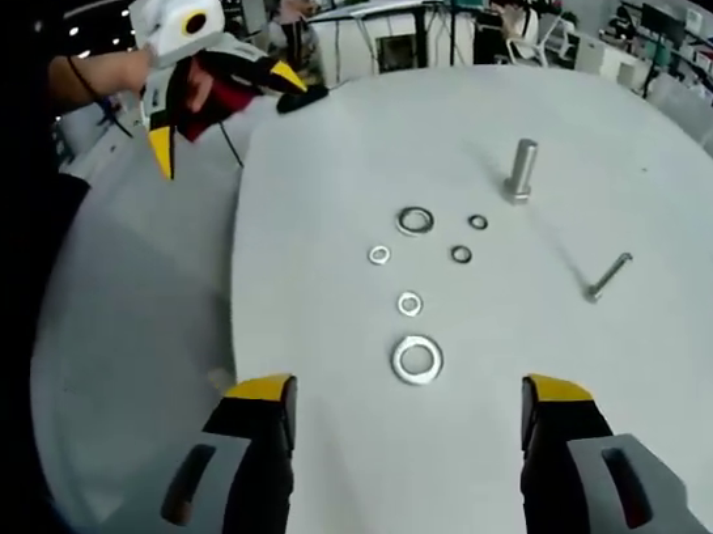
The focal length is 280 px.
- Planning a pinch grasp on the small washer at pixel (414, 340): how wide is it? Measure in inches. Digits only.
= 1.4
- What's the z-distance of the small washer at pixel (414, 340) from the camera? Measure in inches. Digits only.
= 7.4
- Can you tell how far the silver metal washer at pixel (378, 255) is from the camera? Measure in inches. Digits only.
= 9.3
